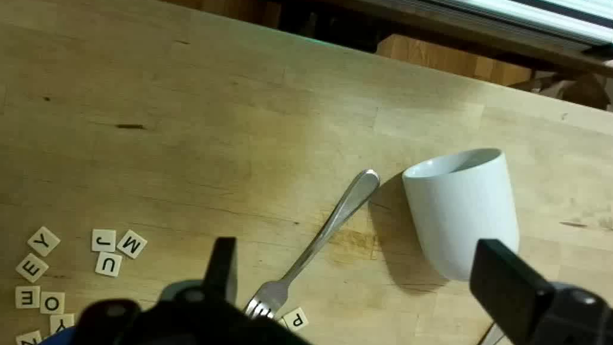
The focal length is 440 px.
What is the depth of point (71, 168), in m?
0.361
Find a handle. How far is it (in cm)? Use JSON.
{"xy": [364, 185], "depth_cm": 40.3}
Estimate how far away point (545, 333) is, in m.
0.093
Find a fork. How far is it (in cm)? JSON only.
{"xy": [270, 296], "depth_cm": 40.0}
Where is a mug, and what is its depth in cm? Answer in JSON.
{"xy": [459, 194], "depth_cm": 34.1}
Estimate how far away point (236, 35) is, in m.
0.370
